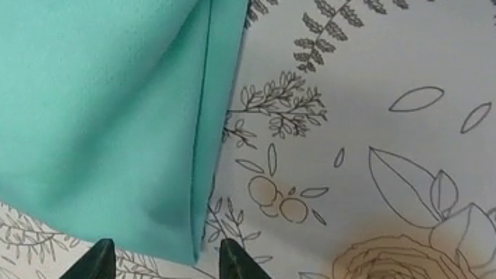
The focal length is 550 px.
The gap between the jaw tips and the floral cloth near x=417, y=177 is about 6.7 centimetres.
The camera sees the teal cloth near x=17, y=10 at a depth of 14.6 centimetres.
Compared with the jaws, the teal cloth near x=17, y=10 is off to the left.
